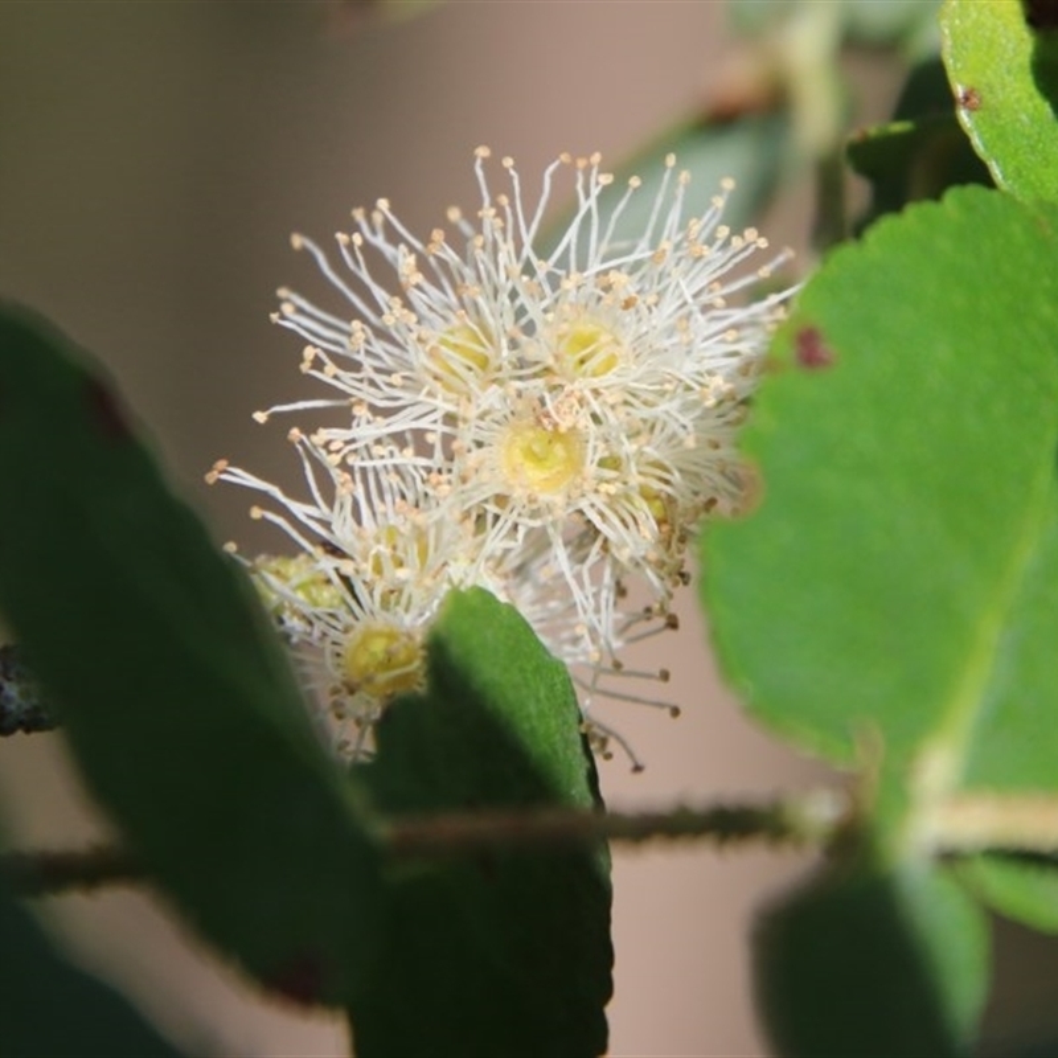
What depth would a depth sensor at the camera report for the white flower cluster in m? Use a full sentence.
The camera sees the white flower cluster at a depth of 0.113 m.
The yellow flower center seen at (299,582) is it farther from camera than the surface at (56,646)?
yes
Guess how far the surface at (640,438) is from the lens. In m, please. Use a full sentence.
The depth of the surface at (640,438) is 0.114 m.
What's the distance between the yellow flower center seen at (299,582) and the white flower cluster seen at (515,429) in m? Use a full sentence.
The straight-line distance between the yellow flower center seen at (299,582) and the white flower cluster seen at (515,429) is 0.011 m.
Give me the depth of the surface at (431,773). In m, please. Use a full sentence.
From the lens, the surface at (431,773) is about 0.092 m away.
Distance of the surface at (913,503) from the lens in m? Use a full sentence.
From the lens, the surface at (913,503) is about 0.085 m away.
